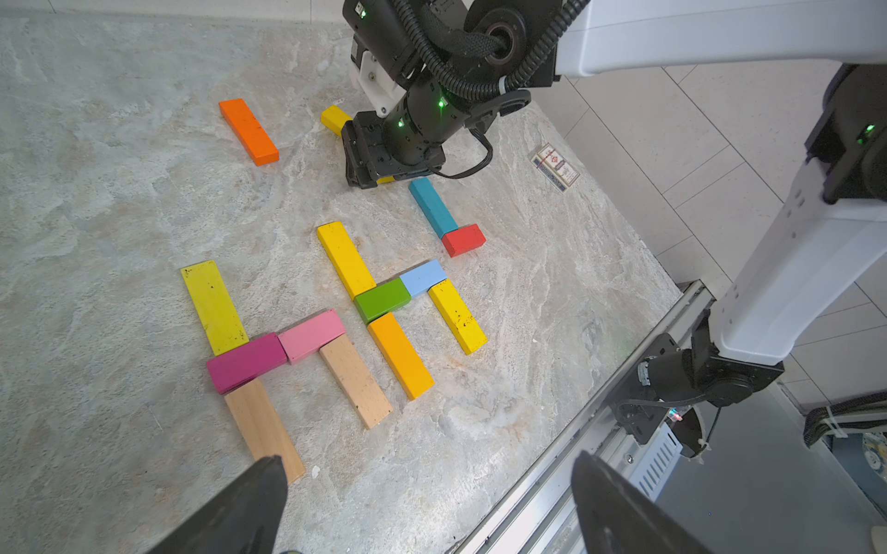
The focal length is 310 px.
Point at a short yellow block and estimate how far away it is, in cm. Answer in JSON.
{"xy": [460, 320], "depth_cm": 37.5}
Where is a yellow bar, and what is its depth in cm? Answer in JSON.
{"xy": [226, 333], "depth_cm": 28.3}
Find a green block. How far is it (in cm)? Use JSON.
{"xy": [389, 297], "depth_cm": 35.4}
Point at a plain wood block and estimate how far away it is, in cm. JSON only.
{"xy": [343, 360], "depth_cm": 30.8}
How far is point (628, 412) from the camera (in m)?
0.399
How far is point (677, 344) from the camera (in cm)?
48.8
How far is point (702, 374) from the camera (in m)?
0.346
